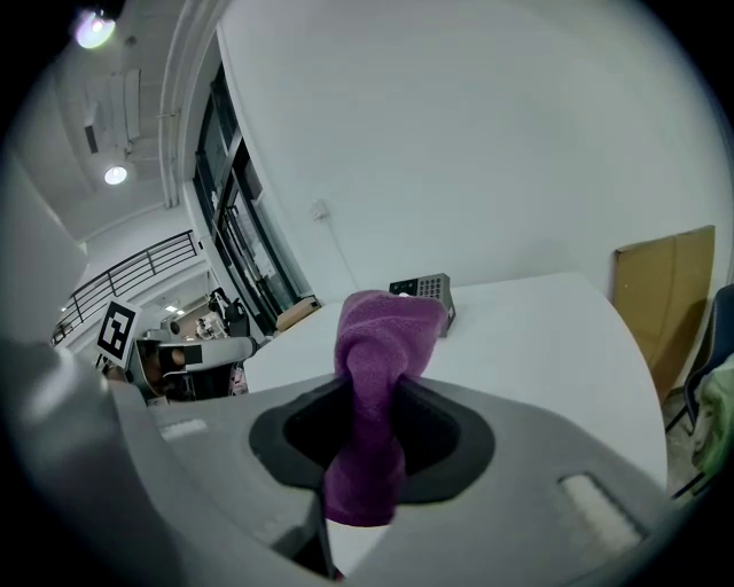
the point at (478, 367)-the cloth seen at (375, 394) closer to camera ... the cloth seen at (375, 394)
the point at (379, 314) observed depth ... 0.112m
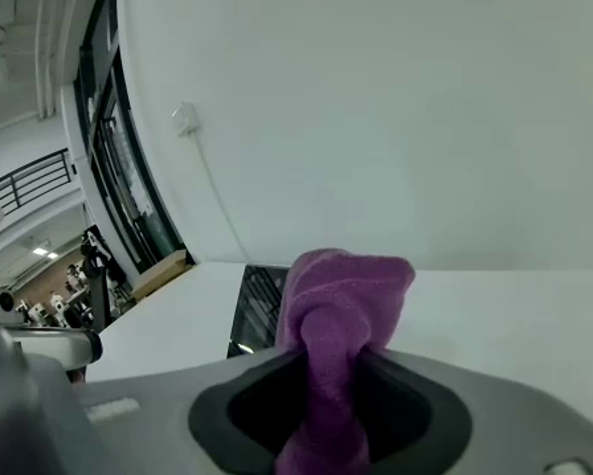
the point at (193, 221)-the point at (392, 283) closer to camera ... the point at (392, 283)
the cloth seen at (331, 359) observed depth ... 0.087m
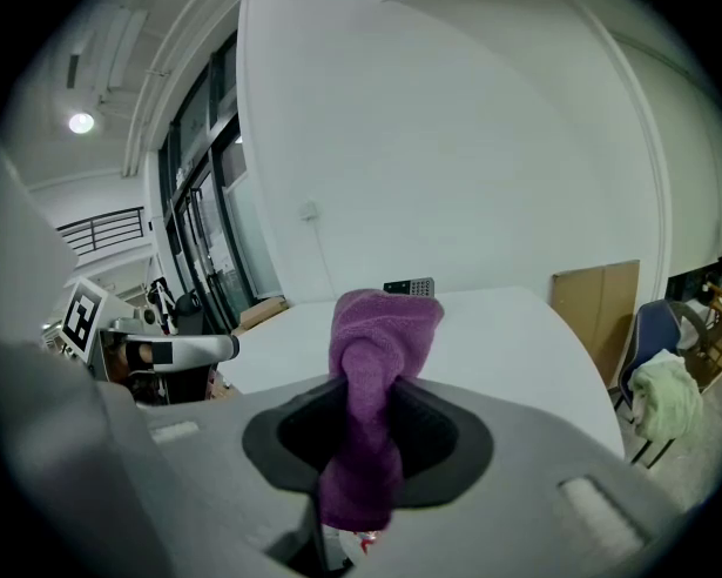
the point at (485, 362)-the cloth seen at (371, 392) closer to camera ... the cloth seen at (371, 392)
the point at (409, 318) observed depth ... 0.108m
